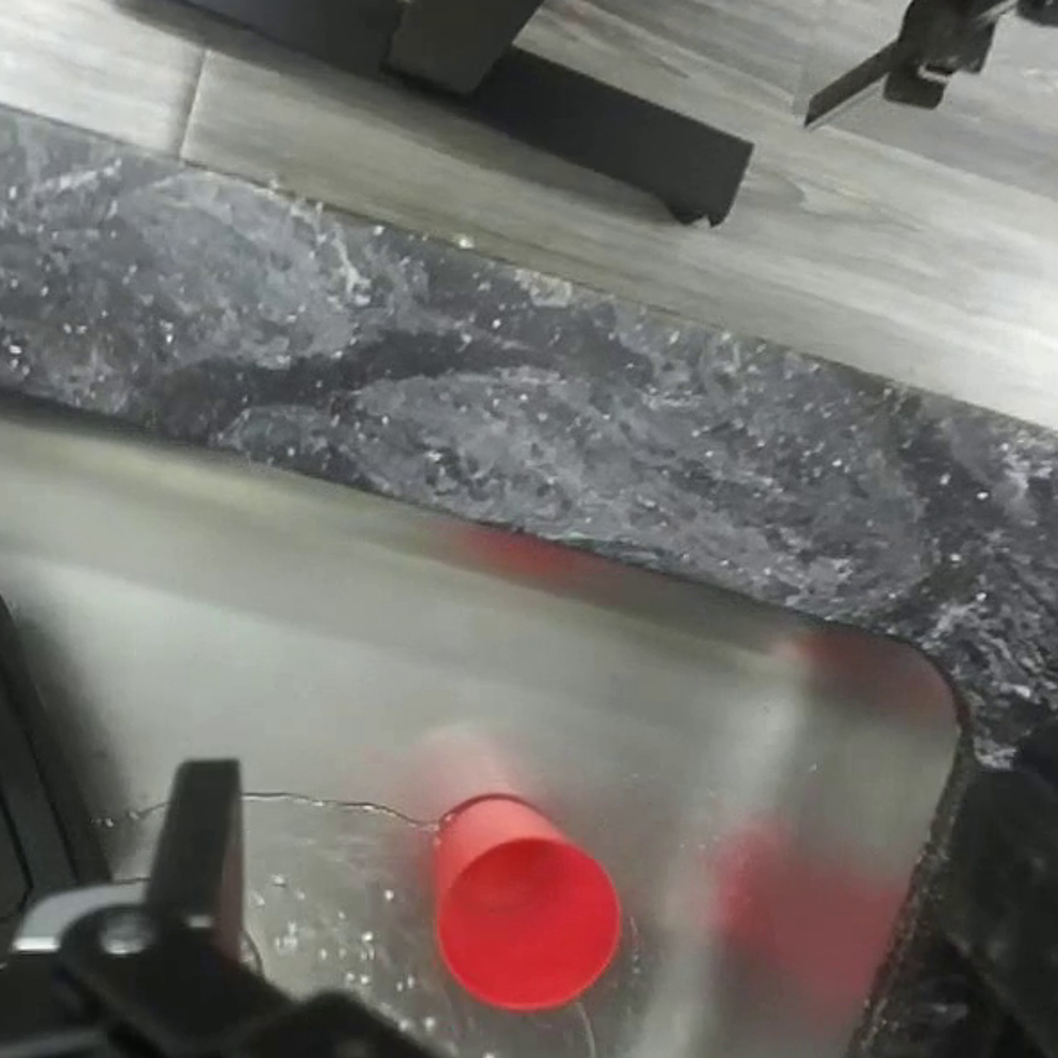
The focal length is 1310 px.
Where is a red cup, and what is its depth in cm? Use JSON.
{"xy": [525, 904], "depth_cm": 54.8}
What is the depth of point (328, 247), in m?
0.425
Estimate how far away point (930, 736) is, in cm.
51.1
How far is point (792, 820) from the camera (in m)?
0.610
